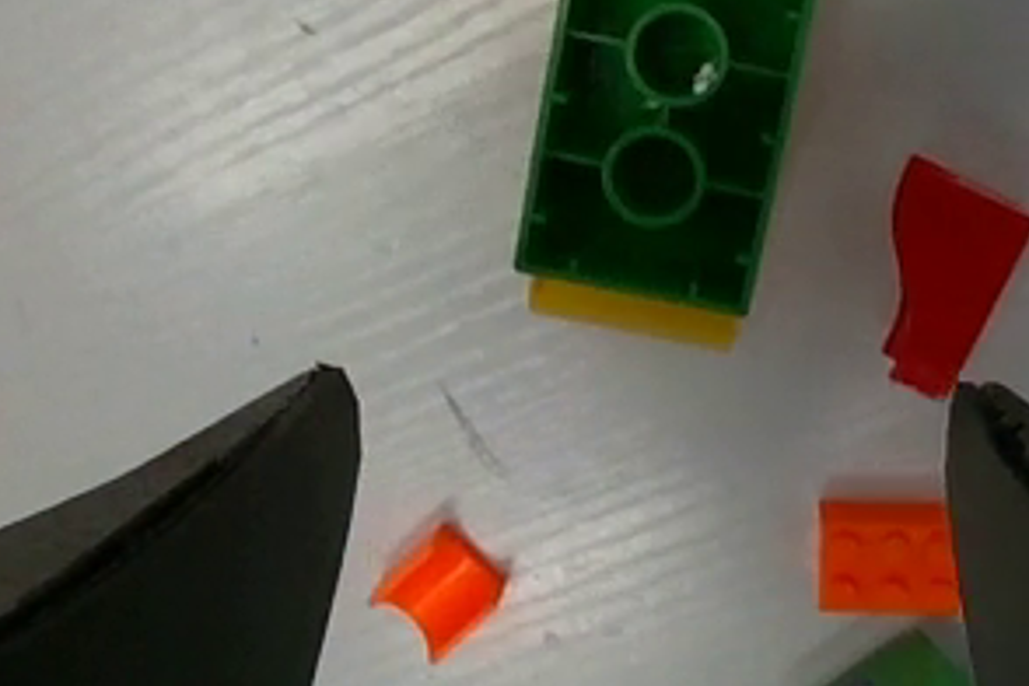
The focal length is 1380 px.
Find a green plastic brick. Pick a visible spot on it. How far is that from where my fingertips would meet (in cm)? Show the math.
Where the fingertips would meet: pixel (647, 402), depth ≈ 14.9 cm
Green plastic brick: pixel (680, 47), depth ≈ 17.8 cm
Ahead = object depth - fingertip depth = 17.8 - 14.9 = 2.9 cm
Right of the fingertips ≈ 0.3 cm
Down from the fingertips ≈ -4.3 cm
Distance = sqrt(ahead^2 + right^2 + down^2) = sqrt(2.9^2 + 0.3^2 + (-4.3)^2) = 5.2 cm
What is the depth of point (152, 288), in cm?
22.6
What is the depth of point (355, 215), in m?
0.222
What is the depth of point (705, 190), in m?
0.181
